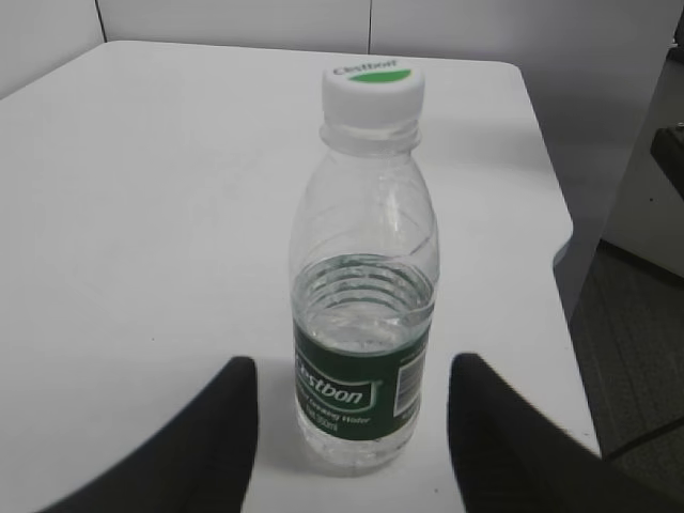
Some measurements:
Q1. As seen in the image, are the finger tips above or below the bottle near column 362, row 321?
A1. below

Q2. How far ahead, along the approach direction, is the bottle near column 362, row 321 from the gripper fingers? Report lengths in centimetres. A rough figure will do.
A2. 7

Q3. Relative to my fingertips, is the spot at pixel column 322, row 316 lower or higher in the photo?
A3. higher

